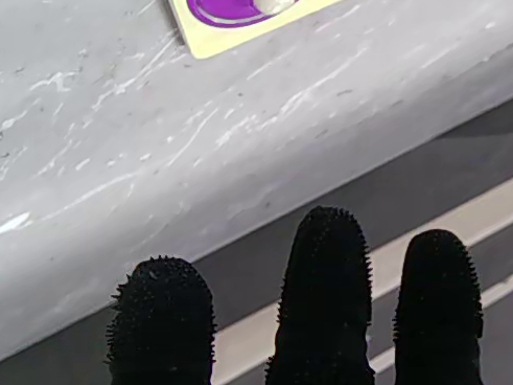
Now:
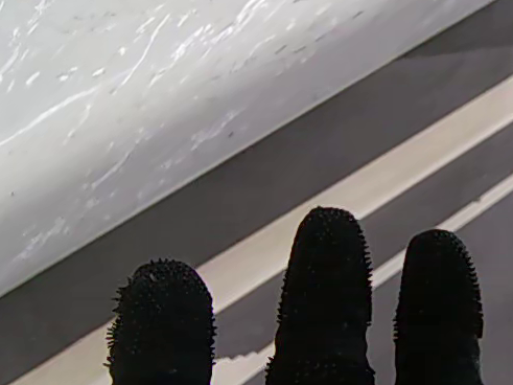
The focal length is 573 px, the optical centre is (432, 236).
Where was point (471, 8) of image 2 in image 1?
[511, 94]
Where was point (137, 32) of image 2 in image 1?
[184, 123]
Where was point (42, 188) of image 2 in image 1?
[80, 253]
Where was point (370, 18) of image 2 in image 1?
[410, 104]
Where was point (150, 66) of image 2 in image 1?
[195, 150]
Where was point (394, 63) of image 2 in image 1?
[431, 142]
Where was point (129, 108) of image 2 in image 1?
[170, 185]
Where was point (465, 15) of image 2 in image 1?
[504, 99]
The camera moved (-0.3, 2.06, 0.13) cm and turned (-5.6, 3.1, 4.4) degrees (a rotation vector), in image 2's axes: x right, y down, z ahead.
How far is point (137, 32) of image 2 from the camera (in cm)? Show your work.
Same point in image 1: (184, 123)
Lens distortion: small
With the camera's turn undone = (184, 123) rotated by (5.6, -3.1, -4.4) degrees = (129, 82)
Parallax in y = 82 - 32 = 50 px
Pixels from centre = 82 - 236 = -154 px
Depth = (focal length * move down - pixels from centre * move ahead) / parallax = (573 * 2.06 - (-154) * 0.13) / 50 = (1180.38 - (-20.02)) / 50 = 1200.4 / 50 = 24.0 cm
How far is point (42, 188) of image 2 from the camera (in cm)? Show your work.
Same point in image 1: (80, 253)
Lens distortion: small
With the camera's turn undone = (80, 253) rotated by (5.6, -3.1, -4.4) degrees = (36, 226)
Parallax in y = 226 - 188 = 38 px
Pixels from centre = 226 - 236 = -10 px
Depth = (focal length * move down - pixels from centre * move ahead) / parallax = (573 * 2.06 - (-10) * 0.13) / 38 = (1180.38 - (-1.3)) / 38 = 1181.68 / 38 = 31.1 cm
